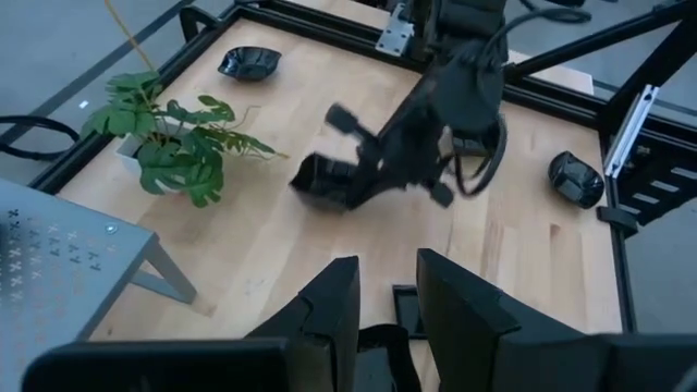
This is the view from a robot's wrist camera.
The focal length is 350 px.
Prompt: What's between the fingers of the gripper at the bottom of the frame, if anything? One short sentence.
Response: The near gripper doesn't appear to be holding anything.

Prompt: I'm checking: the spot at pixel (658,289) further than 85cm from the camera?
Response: Yes.

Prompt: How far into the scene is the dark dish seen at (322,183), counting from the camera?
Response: 44.6cm.

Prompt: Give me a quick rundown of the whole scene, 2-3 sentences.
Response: A light wood tabletop in a black metal frame is seen from above, with several shiny black dishes or containers spread over it. A green leafy plant in a light pot sits at the left, next to a grey perforated metal stand. A second dark robot arm reaches in from the top, near a black container mid-table.

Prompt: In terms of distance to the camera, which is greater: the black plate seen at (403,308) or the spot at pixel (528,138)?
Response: The spot at pixel (528,138).

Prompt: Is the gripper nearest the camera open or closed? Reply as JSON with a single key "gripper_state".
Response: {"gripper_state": "open"}

